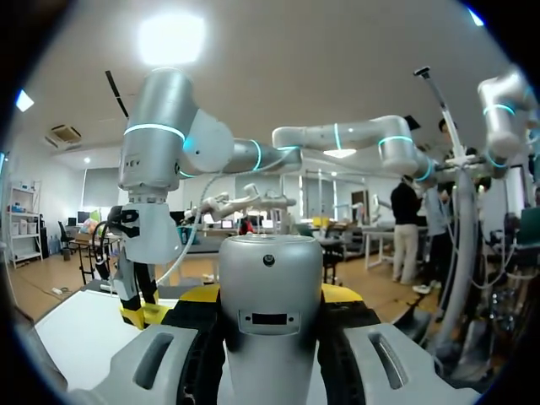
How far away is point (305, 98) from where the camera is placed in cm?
215.3

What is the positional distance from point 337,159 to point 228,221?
11.420 ft

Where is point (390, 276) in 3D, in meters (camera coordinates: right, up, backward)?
(1.943, -1.130, -2.384)

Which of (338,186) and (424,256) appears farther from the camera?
(338,186)

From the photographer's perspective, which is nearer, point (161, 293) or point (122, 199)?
point (161, 293)

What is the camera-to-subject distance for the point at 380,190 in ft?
15.914

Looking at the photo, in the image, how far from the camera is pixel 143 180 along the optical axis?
0.569 feet

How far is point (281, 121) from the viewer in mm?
2808

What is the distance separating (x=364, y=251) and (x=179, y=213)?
15.723 feet

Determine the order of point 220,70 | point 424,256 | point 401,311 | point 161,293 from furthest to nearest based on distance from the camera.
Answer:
point 424,256, point 220,70, point 401,311, point 161,293

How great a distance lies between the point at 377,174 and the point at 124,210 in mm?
5777

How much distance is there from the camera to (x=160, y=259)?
0.195 m

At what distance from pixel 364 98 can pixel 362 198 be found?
4042 millimetres

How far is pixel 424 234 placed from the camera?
2.389 m

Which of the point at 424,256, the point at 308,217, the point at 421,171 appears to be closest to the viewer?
the point at 421,171

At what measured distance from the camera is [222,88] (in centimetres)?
187.5

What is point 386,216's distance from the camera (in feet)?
12.445

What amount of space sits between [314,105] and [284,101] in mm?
454

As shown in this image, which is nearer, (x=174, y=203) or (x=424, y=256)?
(x=424, y=256)

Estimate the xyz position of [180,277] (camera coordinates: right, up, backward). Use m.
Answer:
(-1.281, -0.930, -2.069)

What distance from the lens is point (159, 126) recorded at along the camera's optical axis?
17.8cm

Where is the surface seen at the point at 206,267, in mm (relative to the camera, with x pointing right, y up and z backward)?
(-1301, -1115, -3132)

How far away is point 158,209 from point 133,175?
0.189 feet
